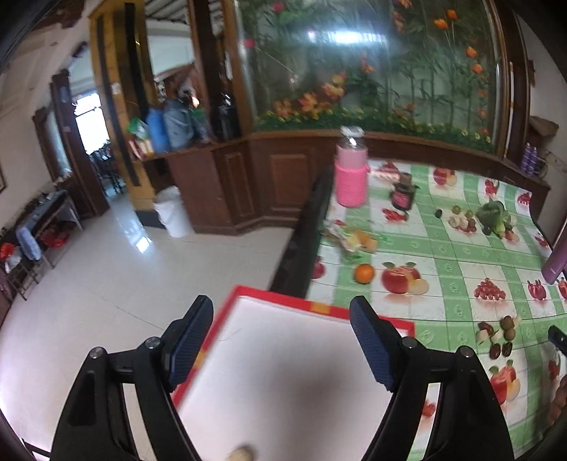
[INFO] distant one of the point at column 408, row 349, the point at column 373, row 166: the point at column 373, row 166
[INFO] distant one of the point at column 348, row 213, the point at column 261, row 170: the point at column 261, row 170
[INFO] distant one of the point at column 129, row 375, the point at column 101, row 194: the point at column 101, row 194
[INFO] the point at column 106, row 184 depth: 3002 millimeters
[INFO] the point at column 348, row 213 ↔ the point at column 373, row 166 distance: 215 millimeters
